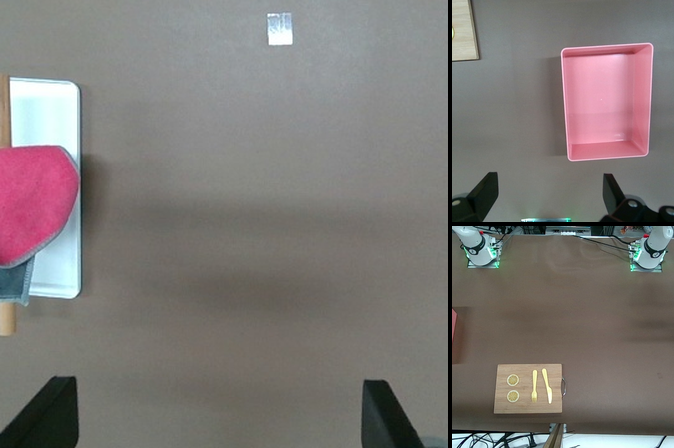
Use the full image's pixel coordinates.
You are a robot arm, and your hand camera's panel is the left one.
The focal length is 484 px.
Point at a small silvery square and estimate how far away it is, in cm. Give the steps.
Pixel: (280, 26)
Edge pixels: (280, 12), (280, 45)
Size in pixels = 45 - 12 = 33 px
Physical size ≈ 3.2 cm
Distance = focal length · physical size / size in pixels = 484 · 3.2 / 33 = 46.9 cm
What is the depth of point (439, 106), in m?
0.500
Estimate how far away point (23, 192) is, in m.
0.429
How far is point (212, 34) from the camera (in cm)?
49.8
